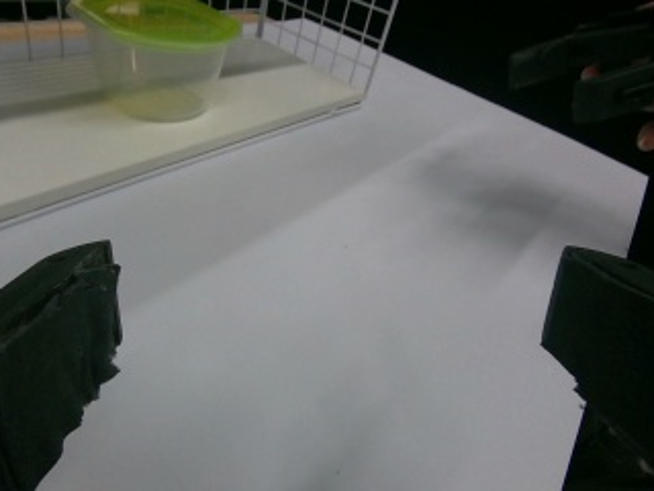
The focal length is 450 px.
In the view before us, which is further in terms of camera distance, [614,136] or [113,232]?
[614,136]

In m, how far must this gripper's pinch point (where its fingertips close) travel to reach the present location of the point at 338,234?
0.17

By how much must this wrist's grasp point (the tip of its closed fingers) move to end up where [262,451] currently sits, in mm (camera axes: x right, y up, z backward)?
(-25, -71, -54)

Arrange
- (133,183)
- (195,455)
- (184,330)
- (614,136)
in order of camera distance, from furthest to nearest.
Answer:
(614,136), (133,183), (184,330), (195,455)

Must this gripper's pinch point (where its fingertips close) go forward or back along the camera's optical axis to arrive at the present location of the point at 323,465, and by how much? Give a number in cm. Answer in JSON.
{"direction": "forward", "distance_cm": 5.7}

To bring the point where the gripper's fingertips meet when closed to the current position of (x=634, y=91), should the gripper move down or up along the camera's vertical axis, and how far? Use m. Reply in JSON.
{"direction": "up", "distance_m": 0.091}

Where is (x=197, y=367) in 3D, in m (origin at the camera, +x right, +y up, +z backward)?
(-0.056, -0.052, -0.187)

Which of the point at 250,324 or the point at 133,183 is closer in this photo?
the point at 250,324

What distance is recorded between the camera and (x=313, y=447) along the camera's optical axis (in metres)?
0.18

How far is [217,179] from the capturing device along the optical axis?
0.972 ft

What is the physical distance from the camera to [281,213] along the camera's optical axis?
0.939 ft

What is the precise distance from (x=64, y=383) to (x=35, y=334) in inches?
0.45

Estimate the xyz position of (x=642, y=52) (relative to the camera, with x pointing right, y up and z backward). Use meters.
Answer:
(0.208, 0.128, -0.310)

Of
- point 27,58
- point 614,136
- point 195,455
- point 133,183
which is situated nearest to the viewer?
point 195,455

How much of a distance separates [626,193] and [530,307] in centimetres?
26.7

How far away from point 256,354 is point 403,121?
0.33m

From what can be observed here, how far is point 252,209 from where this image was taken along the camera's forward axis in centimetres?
28.2

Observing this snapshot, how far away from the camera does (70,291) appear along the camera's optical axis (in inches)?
2.62

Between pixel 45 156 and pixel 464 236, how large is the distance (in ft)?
0.91

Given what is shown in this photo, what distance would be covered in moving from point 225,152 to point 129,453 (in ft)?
0.73

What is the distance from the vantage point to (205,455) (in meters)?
0.16

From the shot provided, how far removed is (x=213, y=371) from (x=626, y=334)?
154 mm

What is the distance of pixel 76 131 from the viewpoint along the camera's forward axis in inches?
10.58

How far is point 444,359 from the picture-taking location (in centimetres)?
23.1

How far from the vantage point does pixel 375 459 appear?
0.18 metres

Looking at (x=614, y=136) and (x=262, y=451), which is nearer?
(x=262, y=451)

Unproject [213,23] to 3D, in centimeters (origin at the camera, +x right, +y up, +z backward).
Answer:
(-8.2, 16.0, -31.3)
